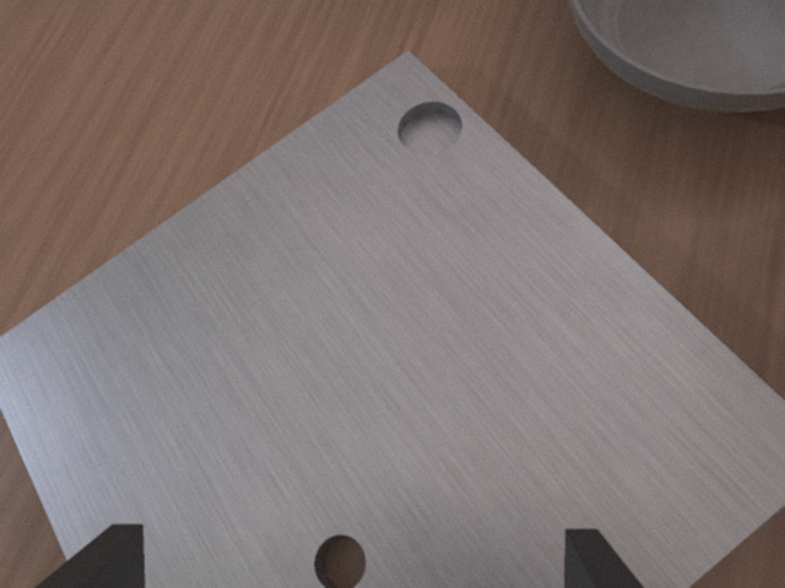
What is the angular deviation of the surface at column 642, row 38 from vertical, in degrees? 90
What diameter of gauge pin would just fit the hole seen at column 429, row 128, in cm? 2.4
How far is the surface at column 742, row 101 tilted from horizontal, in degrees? 81
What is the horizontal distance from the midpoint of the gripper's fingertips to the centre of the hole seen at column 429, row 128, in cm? 14.9
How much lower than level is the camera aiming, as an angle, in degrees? 65
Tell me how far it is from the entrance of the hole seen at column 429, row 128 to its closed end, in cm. 0.6
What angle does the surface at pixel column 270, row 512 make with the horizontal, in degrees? 0
